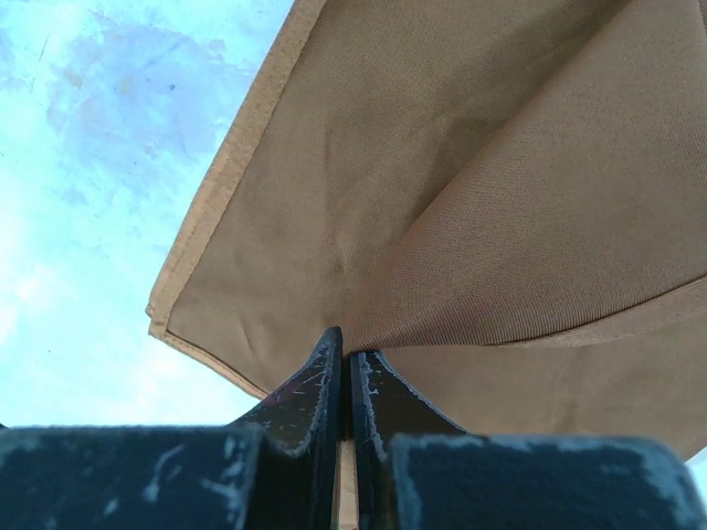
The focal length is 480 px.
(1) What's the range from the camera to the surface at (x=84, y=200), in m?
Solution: 0.220 meters.
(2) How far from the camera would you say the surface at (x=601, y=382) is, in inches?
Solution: 8.2 inches.
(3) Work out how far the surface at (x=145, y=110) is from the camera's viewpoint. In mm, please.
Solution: 197 millimeters.
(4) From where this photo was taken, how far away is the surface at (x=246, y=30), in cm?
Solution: 17.8 centimeters.
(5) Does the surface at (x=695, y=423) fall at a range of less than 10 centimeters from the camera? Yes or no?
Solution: No.
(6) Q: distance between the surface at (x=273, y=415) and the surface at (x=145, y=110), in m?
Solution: 0.164 meters.
